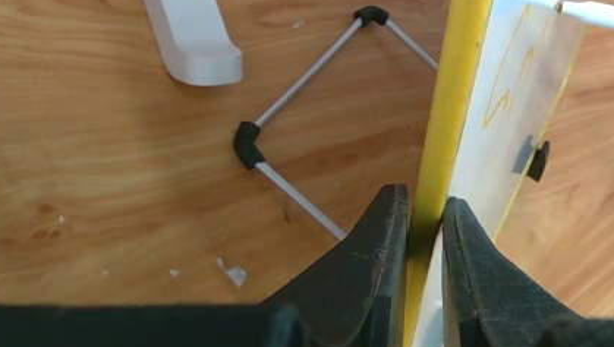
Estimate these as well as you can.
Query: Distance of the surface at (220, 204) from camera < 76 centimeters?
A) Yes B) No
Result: A) Yes
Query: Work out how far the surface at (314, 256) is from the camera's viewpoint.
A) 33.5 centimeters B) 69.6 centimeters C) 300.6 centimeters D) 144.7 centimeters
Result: A) 33.5 centimeters
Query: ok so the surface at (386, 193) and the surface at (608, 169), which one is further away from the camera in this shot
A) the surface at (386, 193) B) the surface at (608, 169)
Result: B) the surface at (608, 169)
